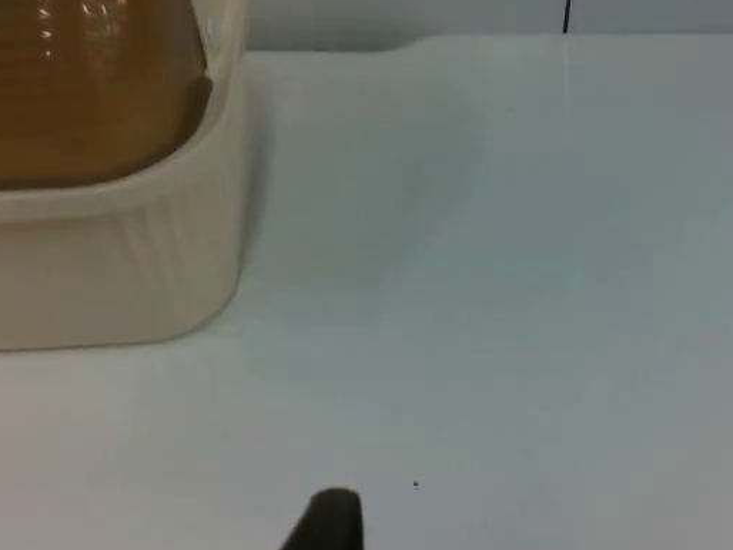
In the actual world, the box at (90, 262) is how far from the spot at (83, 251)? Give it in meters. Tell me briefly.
About 0.010 metres apart.

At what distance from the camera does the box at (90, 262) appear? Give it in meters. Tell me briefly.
Roughly 0.464 metres.

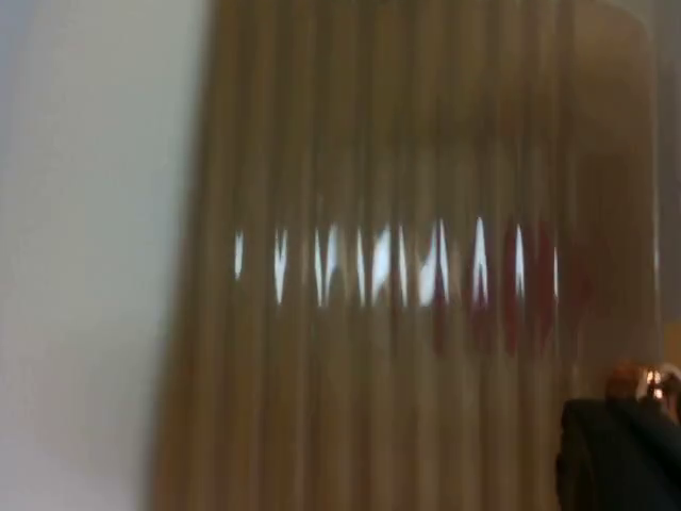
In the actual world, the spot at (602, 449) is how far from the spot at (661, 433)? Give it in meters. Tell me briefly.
About 0.011 metres apart.

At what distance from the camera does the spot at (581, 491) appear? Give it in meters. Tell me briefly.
Roughly 0.108 metres.

